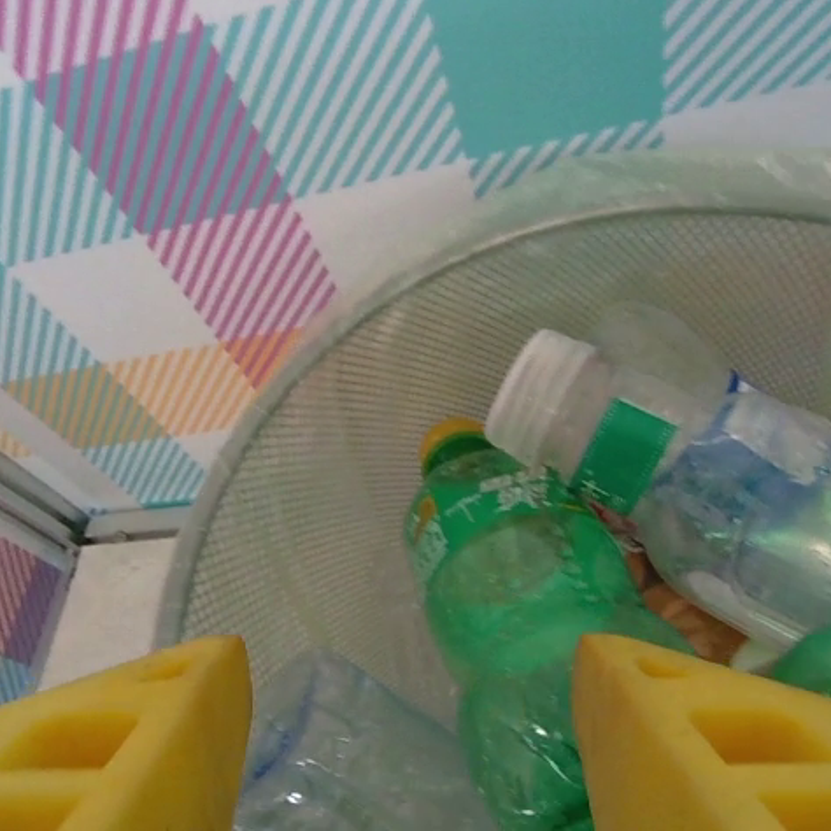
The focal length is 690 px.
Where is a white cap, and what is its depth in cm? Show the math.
Pixel: (544, 370)
Edge pixels: (506, 452), (565, 334)
Apparent size = √((565 - 506)² + (452 - 334)²) = 132 px
Actual size ≈ 3.9 cm
Distance from the camera = focal length · actual size / apparent size = 690 · 3.9 / 132 = 20.4 cm
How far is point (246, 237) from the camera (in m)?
0.36
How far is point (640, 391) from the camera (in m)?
0.19
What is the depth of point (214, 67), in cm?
28.6
